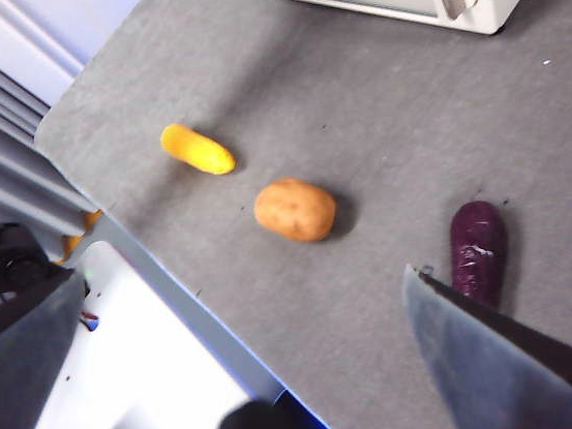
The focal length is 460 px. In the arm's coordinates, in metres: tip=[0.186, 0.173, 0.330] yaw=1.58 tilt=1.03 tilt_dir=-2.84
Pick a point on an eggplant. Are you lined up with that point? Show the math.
Eggplant: at (479, 246)
Where the gripper would land if lowered straight down: (420, 427)
Gap right in the image ≈ 0.077 m
Gap up in the image ≈ 0.122 m
Image right, in the arm's axes = (cos(yaw), sin(yaw)) = (cos(1.58), sin(1.58)) = (-0.009, 1.000)
Image up, in the arm's axes = (-sin(yaw), cos(yaw)) = (-1.000, -0.009)
Move = gap right * image right + gap up * image up = 0.077 * (-0.009, 1.000) + 0.122 * (-1.000, -0.009) = (-0.123, 0.076) m
Goal = tip + move = (0.186, 0.173) + (-0.123, 0.076) = (0.063, 0.249) m
Distance to move = sqrt((-0.123)^2 + 0.076^2) = 0.145 m
Lined up (within 0.02 m)? 0.145 >= 0.02, so no
